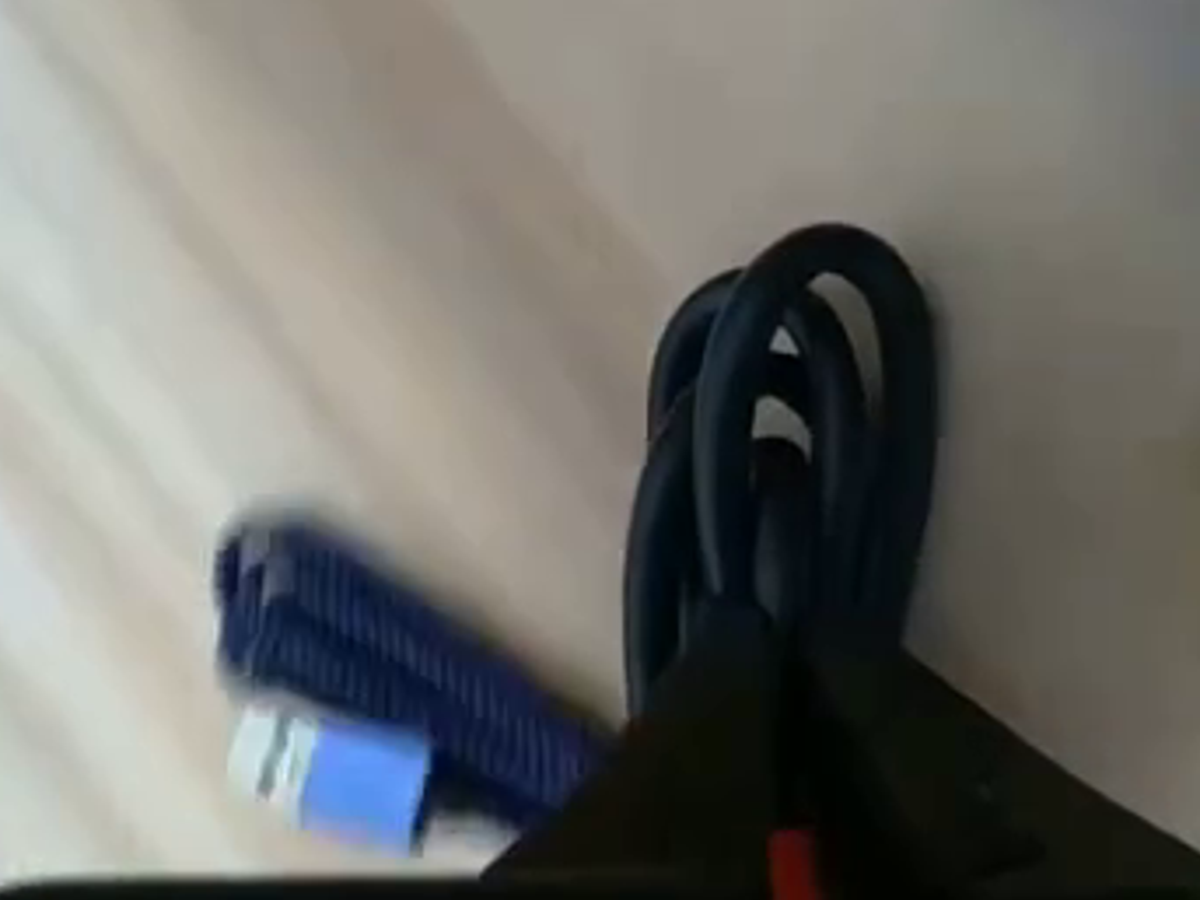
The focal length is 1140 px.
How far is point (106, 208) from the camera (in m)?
0.172
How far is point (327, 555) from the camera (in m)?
0.159
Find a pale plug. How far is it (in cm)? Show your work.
Position in the image: (355, 740)
Edge pixels: (316, 831), (341, 719)
Span in the image = sqrt((341 - 316)**2 + (831 - 719)**2) = 115 px
Physical span ~ 1.6 cm
Depth = focal length * physical span / span in the image = 1140 * 1.6 / 115 = 15.9 cm
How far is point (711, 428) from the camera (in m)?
0.112
